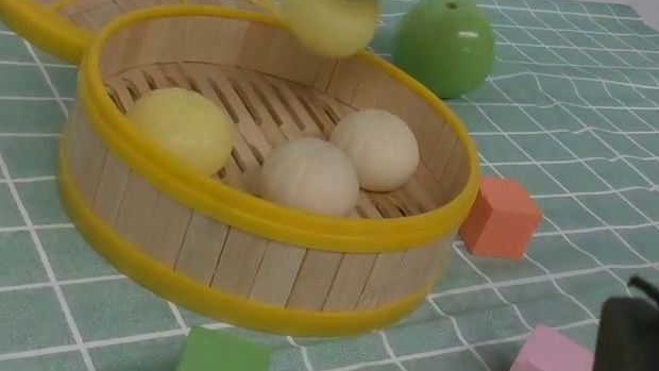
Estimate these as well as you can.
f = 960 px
Which is further off, the spot at (425,10) or the spot at (279,321)? Answer: the spot at (425,10)
Quick one: depth of the spot at (437,241), in m? Answer: 0.477 metres
How far off is the spot at (111,284) from whoever took this picture, in m? Answer: 0.438 metres
Is it the spot at (145,33) or the spot at (105,151) that's closer to the camera? Answer: the spot at (105,151)
At what distance from the camera does the spot at (389,225) appear, in m? Answer: 0.442 metres
